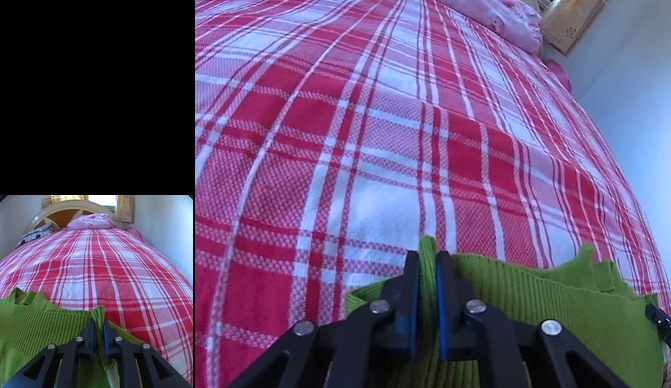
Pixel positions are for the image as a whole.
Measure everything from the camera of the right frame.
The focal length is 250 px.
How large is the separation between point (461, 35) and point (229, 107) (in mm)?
517

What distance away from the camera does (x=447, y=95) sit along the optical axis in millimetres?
251

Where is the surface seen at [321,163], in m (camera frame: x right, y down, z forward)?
(-0.065, -0.018, 0.132)

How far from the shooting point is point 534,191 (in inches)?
8.81

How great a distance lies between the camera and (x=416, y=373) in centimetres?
9.2

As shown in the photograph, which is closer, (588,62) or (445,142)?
(445,142)

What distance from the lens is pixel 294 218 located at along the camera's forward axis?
10.8 cm

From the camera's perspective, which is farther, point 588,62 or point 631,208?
point 588,62

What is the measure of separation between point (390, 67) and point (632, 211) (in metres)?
0.515

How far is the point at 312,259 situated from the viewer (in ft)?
0.337

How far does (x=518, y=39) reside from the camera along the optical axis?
0.859 metres

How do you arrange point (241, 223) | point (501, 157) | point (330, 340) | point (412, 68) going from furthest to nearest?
point (412, 68) → point (501, 157) → point (241, 223) → point (330, 340)

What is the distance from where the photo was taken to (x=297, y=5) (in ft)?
0.862

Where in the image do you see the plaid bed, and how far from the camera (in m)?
(352, 123), 0.161 m

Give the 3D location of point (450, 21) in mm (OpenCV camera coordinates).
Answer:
(54, -491, 574)

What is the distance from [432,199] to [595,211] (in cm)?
25.4

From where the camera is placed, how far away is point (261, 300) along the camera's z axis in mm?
80

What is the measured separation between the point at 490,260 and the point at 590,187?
0.250 meters
